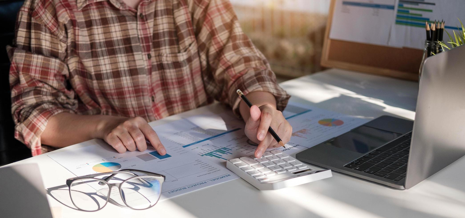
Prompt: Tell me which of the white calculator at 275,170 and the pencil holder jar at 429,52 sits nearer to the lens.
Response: The white calculator.

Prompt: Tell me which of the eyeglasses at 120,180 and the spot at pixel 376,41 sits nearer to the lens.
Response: The eyeglasses at 120,180.

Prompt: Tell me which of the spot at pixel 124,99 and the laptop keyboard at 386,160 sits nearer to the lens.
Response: The laptop keyboard at 386,160.

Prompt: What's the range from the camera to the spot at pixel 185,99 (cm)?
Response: Around 138.2cm.

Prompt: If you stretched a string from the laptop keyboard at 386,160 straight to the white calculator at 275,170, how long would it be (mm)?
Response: Around 180mm.

